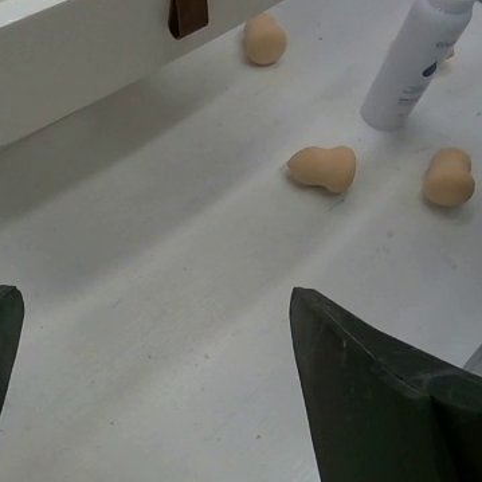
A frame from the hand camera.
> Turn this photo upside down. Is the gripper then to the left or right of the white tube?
right
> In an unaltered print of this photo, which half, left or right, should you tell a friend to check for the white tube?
right
